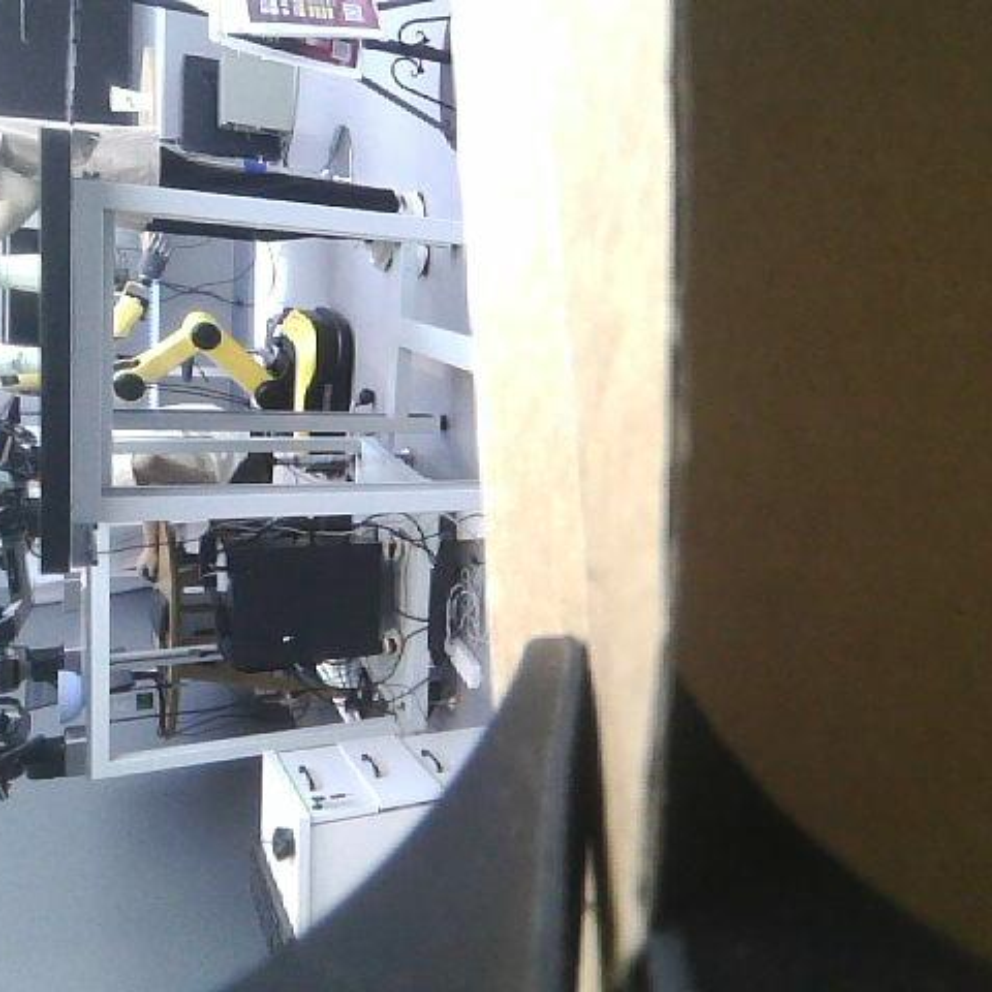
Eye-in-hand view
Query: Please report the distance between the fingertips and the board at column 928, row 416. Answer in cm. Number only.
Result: 5
